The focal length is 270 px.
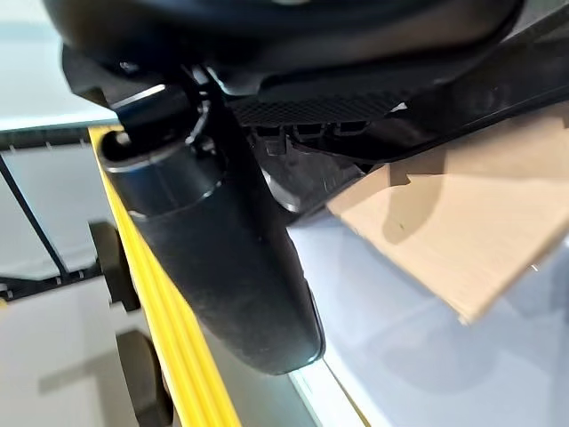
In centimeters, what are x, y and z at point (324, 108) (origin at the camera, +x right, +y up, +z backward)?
(1.0, 2.7, -6.4)

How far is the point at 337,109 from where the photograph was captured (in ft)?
0.21

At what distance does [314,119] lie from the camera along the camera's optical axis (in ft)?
0.23

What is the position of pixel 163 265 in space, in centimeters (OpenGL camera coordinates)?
(-2.8, -1.0, -6.2)

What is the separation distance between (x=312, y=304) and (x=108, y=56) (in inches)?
2.90

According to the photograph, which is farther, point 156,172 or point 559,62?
point 559,62

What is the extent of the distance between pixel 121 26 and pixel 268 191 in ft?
0.13

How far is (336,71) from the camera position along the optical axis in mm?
50

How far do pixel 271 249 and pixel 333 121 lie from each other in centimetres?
3.8

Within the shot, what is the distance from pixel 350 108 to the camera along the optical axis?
64 millimetres

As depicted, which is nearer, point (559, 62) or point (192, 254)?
point (192, 254)

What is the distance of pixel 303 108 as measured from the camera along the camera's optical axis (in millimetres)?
63

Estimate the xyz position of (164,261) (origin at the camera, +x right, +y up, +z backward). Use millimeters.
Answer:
(-27, -9, -60)

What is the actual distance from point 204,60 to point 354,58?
1.01 inches

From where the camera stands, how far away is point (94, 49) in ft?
0.14

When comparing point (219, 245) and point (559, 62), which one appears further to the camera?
point (559, 62)

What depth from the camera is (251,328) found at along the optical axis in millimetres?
72

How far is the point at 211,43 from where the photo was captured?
42mm

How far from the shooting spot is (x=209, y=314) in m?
0.07
